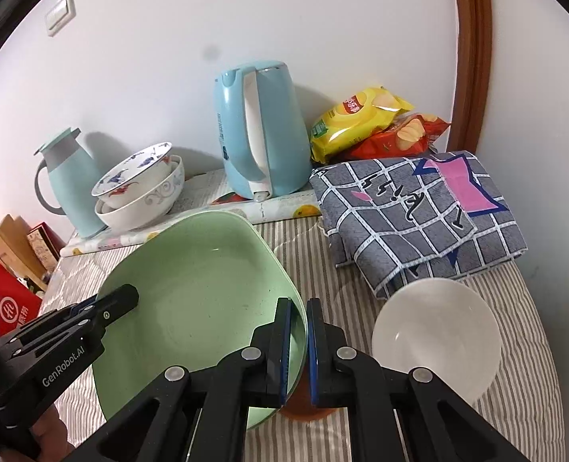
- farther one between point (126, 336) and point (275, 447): point (275, 447)
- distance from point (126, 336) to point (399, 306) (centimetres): 21.7
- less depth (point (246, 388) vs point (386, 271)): point (246, 388)
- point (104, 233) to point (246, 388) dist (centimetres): 50.0
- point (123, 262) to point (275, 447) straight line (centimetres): 20.4
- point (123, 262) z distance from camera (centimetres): 15.3
